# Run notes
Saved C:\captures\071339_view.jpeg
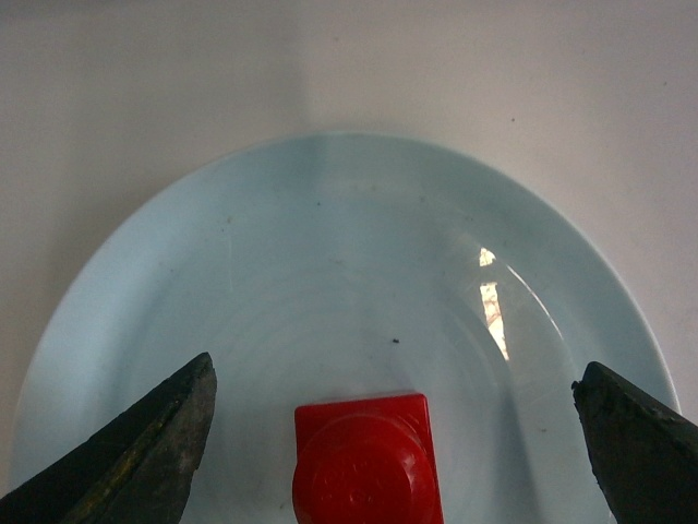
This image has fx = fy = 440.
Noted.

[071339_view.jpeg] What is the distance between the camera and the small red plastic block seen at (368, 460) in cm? 8.4 cm.
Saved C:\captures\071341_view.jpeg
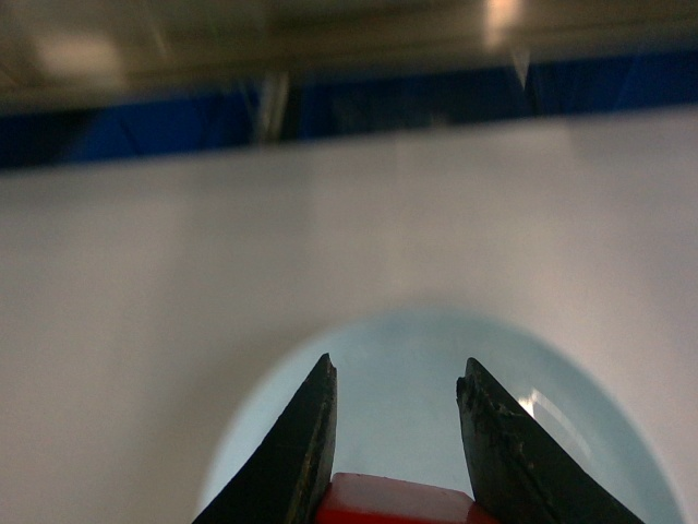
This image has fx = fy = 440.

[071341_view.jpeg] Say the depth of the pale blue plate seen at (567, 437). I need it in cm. 18.0 cm.
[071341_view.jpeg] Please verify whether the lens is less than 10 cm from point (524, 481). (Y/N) Y.
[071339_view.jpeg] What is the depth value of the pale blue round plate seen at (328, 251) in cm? 14.6 cm.
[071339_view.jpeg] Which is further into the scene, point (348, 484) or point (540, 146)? Point (540, 146).
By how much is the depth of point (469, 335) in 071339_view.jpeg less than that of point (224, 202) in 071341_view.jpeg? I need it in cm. 13.5 cm.
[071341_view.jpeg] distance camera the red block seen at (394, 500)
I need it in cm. 7.5 cm.
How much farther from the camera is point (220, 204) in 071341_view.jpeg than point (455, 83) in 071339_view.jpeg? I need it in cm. 10.5 cm.
